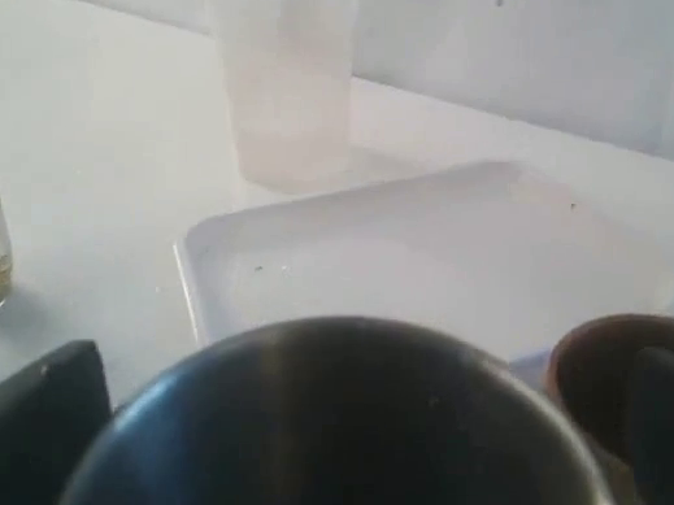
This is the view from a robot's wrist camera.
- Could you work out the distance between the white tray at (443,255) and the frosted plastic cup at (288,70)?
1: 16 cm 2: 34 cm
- 1: 16 cm
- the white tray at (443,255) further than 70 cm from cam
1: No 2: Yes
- 1: No
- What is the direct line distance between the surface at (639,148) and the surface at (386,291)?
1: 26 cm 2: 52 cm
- 1: 26 cm
